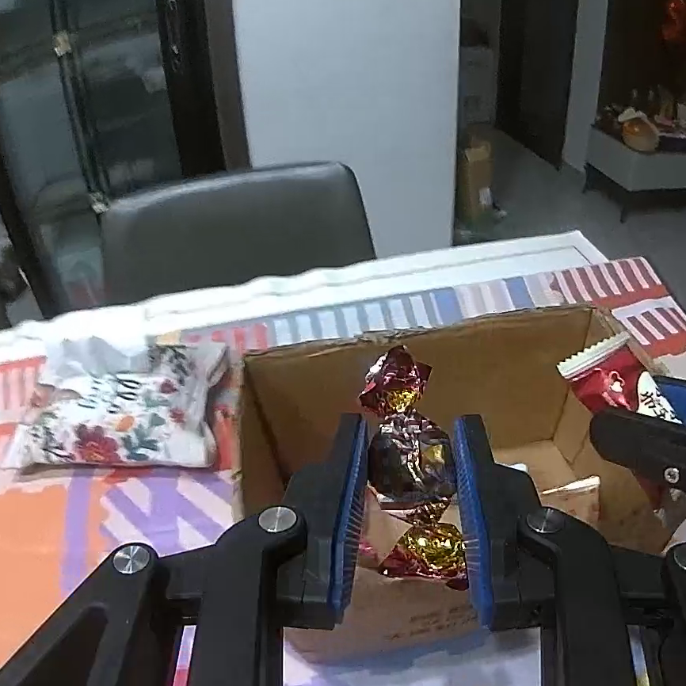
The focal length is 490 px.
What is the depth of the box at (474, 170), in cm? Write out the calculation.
True size ≈ 30.6 cm
Edges: (474, 129), (474, 222)
Size in pixels = 222 − 129 = 93 px
Depth = focal length × true size ÷ size in pixels = 490 × 30.6 ÷ 93 = 161.2 cm
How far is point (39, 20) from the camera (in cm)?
86.8
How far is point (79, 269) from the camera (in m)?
1.372
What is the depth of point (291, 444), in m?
0.318
